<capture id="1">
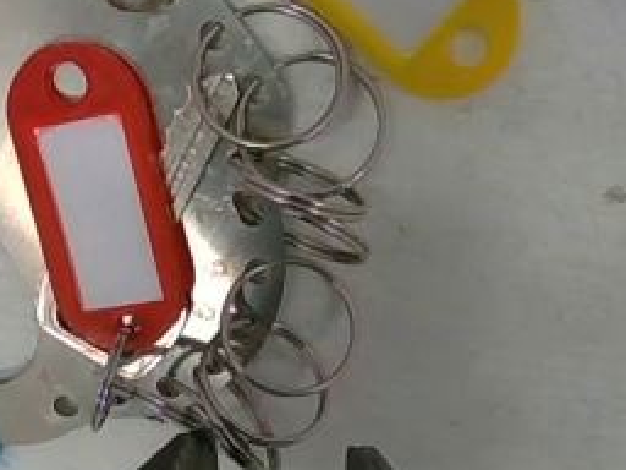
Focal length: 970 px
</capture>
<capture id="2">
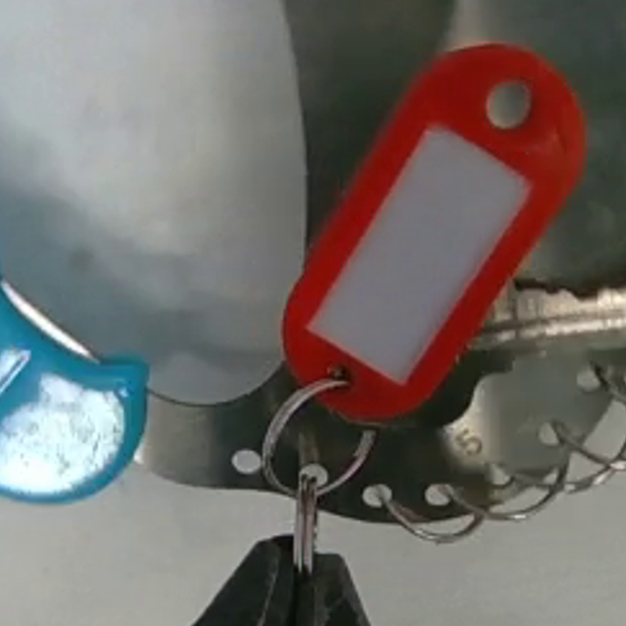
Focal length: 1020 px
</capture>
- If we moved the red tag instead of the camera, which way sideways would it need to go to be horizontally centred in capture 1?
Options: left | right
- right
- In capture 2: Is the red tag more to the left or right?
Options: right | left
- right
